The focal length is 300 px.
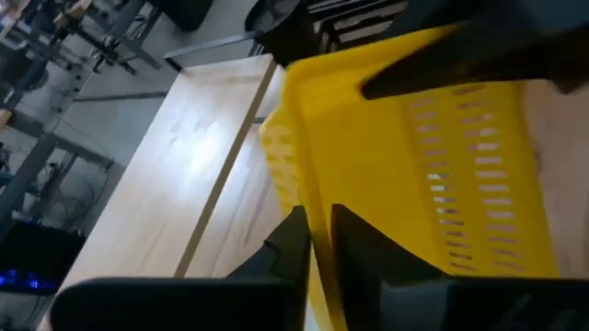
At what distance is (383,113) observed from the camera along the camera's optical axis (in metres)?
0.169

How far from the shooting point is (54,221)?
2.434 meters

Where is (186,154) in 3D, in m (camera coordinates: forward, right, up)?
(0.356, -0.132, 0.018)

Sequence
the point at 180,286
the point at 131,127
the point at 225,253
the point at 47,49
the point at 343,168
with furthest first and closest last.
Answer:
the point at 47,49, the point at 131,127, the point at 225,253, the point at 343,168, the point at 180,286

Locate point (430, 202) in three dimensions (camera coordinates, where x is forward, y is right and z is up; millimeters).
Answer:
(178, 80, -20)

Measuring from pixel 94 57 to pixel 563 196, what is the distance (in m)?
4.119

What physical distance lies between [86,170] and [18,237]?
0.901 m

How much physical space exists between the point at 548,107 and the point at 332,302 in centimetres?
35.0

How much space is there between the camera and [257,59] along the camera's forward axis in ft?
1.183

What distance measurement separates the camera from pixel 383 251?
0.070 metres

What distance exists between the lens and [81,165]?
2680 millimetres

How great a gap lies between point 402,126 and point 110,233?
14.55 inches

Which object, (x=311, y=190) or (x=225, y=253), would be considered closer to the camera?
(x=311, y=190)

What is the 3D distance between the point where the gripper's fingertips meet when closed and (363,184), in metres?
0.065

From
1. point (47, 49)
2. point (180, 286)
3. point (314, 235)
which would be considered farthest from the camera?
point (47, 49)

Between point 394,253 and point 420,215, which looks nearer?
point 394,253

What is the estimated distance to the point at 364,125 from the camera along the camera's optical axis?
0.167 m

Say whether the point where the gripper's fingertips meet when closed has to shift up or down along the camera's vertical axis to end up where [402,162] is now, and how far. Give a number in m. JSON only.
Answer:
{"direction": "up", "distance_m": 0.023}

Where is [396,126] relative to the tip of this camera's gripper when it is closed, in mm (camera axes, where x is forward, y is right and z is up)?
(62, 47, 43)

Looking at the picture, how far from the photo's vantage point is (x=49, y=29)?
115.01 inches

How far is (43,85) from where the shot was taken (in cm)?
301.2

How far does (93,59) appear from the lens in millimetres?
3298

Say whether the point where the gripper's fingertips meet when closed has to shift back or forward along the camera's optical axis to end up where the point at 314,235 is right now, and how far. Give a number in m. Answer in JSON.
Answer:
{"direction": "back", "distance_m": 0.019}

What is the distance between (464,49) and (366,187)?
0.091 meters

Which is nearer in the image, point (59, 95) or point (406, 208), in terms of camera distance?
point (406, 208)

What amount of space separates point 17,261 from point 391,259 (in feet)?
8.179

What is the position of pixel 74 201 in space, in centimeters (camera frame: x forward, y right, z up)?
(243.2, -183.4, -27.3)
